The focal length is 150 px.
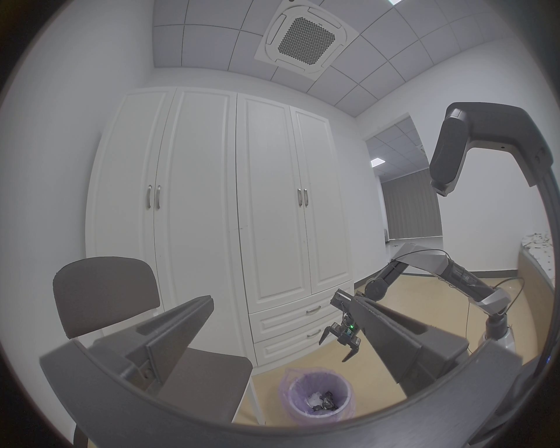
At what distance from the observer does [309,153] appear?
0.978 metres

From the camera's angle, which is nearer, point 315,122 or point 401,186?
point 315,122

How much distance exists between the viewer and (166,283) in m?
0.552

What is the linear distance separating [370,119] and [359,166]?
3.435 feet

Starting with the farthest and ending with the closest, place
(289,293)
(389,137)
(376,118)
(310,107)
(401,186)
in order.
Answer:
1. (401,186)
2. (389,137)
3. (376,118)
4. (310,107)
5. (289,293)

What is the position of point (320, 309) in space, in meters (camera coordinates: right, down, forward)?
(0.260, 0.543, 0.883)

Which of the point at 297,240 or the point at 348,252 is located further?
the point at 348,252

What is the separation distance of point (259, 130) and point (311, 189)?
49.3 cm

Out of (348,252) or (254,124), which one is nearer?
(254,124)

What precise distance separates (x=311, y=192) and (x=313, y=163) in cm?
21.3

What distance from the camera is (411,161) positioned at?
13.088 ft

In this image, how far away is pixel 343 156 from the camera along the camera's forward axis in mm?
1993

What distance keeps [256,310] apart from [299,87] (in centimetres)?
272.6

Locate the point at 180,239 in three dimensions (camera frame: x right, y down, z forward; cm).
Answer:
(-44.4, 6.2, 60.2)

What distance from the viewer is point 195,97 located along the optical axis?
26.27 inches

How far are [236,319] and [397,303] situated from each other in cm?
157.0

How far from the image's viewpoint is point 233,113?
76.6 centimetres

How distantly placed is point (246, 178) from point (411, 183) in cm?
706.7

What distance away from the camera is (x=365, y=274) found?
6.391ft

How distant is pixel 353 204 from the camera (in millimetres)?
1958

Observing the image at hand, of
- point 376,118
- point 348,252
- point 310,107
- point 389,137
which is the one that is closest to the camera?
point 348,252

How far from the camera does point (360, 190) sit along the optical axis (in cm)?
207.1

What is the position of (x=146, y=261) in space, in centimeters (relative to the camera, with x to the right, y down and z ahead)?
(-58.6, 16.1, 52.3)
